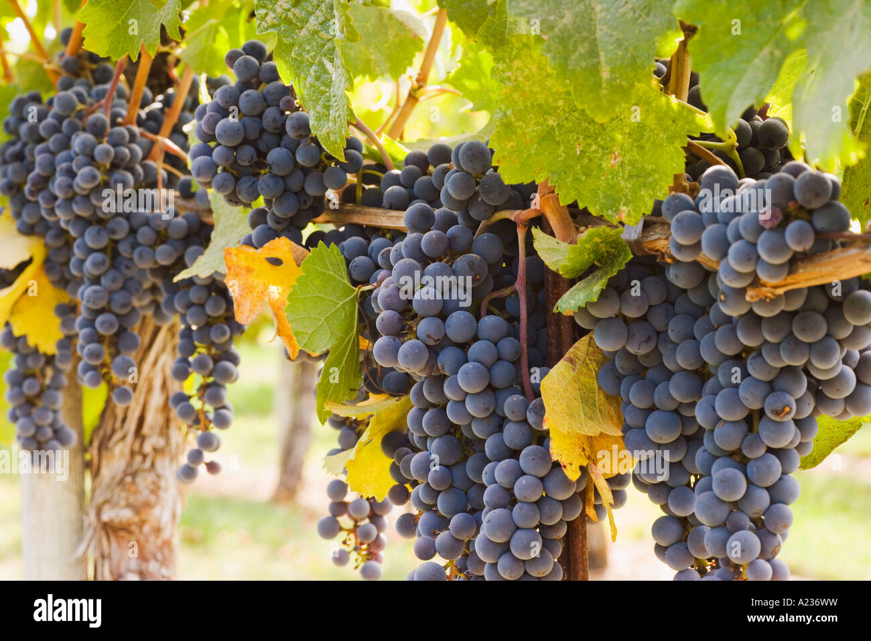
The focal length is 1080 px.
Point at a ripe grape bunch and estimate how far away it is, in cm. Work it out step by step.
Location: (461, 394)
Edge pixels: (417, 154), (496, 579)
Size in the image = √((496 - 417)² + (579 - 154)²) = 432 px
True size ≈ 20.0 cm
Depth = focal length · true size / size in the image = 1080 · 20.0 / 432 = 50.0 cm
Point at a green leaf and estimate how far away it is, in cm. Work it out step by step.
Location: (586, 143)
Edge pixels: (501, 103), (679, 173)
Size in the image = √((679 - 501)² + (173 - 103)²) = 191 px
True size ≈ 8.4 cm
Depth = focal length · true size / size in the image = 1080 · 8.4 / 191 = 47.5 cm
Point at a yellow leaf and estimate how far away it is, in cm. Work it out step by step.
Location: (581, 408)
Edge pixels: (577, 342), (579, 475)
Size in the image = √((579 - 577)² + (475 - 342)²) = 133 px
True size ≈ 5.9 cm
Depth = focal length · true size / size in the image = 1080 · 5.9 / 133 = 47.9 cm
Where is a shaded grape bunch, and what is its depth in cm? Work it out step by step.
Location: (204, 363)
Edge pixels: (191, 481), (200, 248)
Size in the image = √((200 - 191)² + (481 - 248)²) = 233 px
True size ≈ 15.1 cm
Depth = focal length · true size / size in the image = 1080 · 15.1 / 233 = 70.0 cm
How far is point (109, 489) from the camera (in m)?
0.810
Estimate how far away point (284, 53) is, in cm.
50.6
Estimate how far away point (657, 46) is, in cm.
45.7
